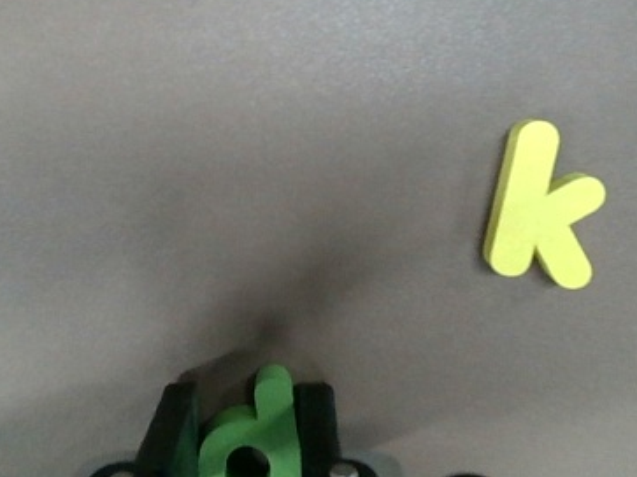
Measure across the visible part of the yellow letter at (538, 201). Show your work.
Real size ≈ 2.0 cm
Endpoints: (496, 193), (591, 212)
Apparent size = √((591 - 496)² + (212 - 193)²) = 97 px
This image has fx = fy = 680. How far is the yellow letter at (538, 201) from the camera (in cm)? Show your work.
Depth = focal length · real size / apparent size = 680 · 2.0 / 97 = 14.0 cm
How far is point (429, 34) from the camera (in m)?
0.14
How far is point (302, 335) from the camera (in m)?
0.15
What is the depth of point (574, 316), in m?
0.15
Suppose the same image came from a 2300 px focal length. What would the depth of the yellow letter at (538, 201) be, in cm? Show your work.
Depth = focal length · real size / apparent size = 2300 · 2.0 / 97 = 47.4 cm
